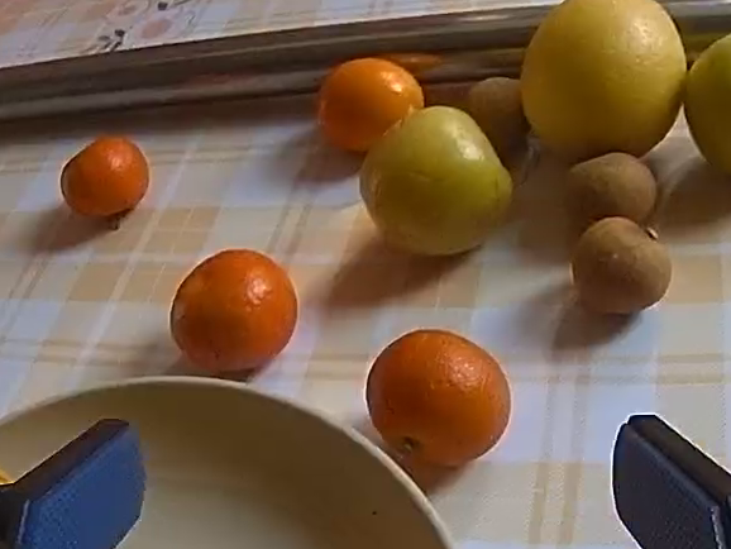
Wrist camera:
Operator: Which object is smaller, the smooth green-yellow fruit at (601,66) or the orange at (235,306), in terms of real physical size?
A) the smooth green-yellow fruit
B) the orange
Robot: B) the orange
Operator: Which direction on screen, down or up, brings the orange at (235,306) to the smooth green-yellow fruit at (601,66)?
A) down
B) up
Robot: B) up
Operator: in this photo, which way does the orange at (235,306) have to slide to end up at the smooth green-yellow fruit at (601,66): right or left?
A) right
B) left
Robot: A) right
